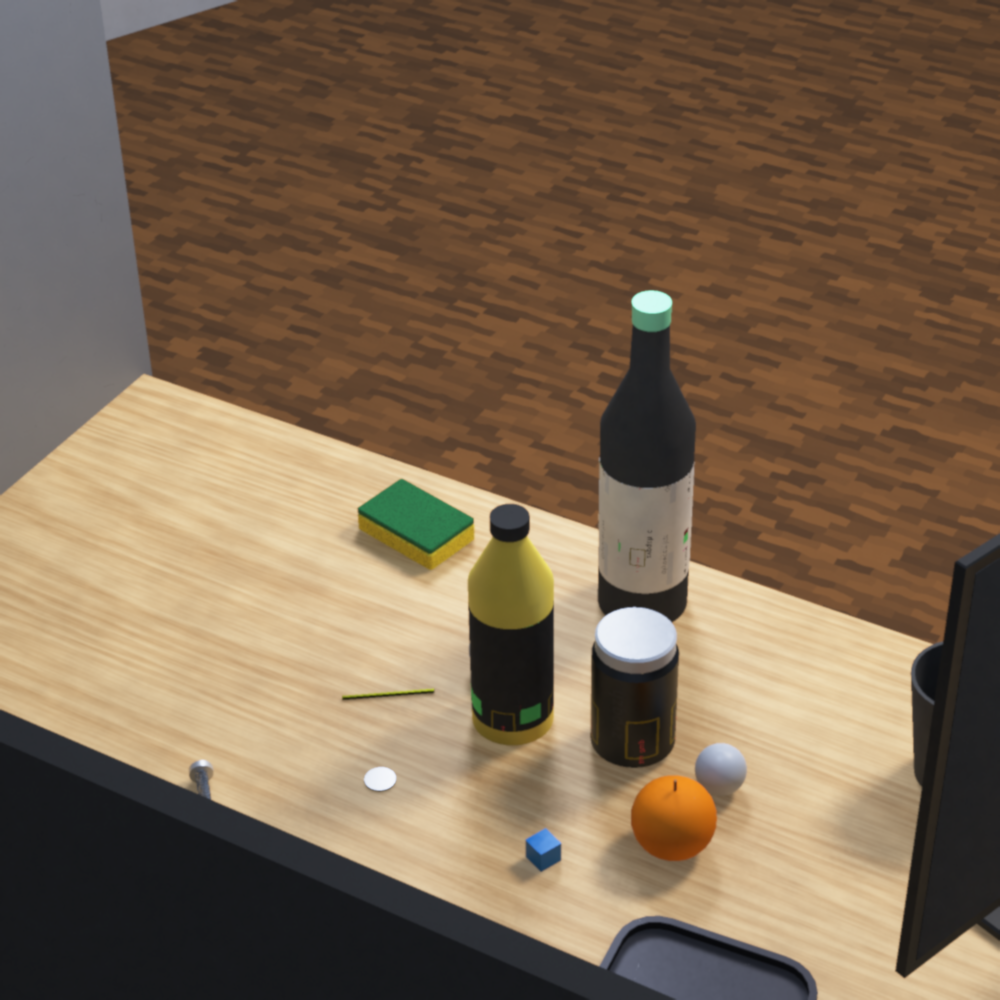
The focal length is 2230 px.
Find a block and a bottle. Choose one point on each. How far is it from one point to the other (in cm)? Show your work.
Block: pixel (543, 850), depth ≈ 164.4 cm
Bottle: pixel (511, 633), depth ≈ 168.2 cm
Offset in the image plane ≈ 15.9 cm
Depth offset = 168.2 − 164.4 = 3.8 cm
Total distance = √(offset in the image plane² + depth offset²) = √(15.9² + 3.8²) = 16.3 cm
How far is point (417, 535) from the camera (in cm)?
192.1
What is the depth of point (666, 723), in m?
1.71
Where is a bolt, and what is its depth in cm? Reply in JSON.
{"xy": [201, 776], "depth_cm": 171.6}
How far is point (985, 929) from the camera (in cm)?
160.0
